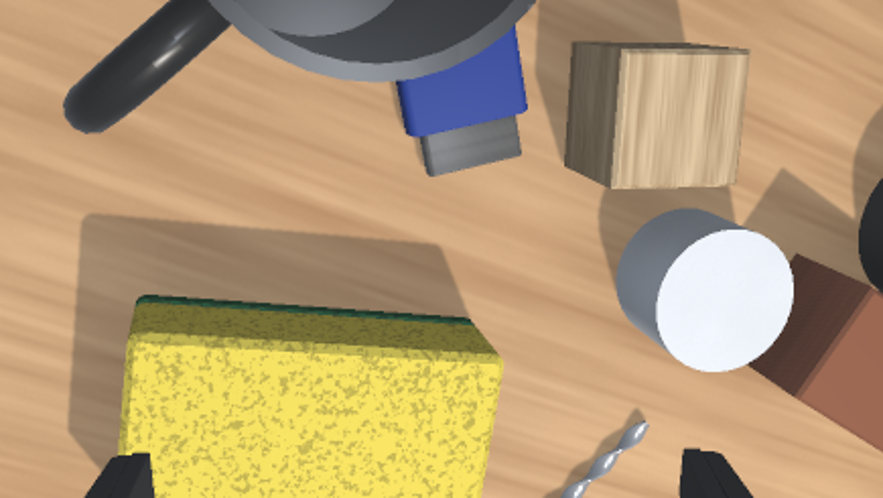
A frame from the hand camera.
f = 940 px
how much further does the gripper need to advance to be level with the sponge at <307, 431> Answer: 4.2 inches
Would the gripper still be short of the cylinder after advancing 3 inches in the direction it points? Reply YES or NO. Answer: YES
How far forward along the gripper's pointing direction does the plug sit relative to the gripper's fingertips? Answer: 5.8 inches
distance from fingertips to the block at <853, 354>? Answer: 7.5 inches
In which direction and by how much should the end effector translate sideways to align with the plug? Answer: right 0.6 inches
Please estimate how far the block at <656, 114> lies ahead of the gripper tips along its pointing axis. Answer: 5.1 inches
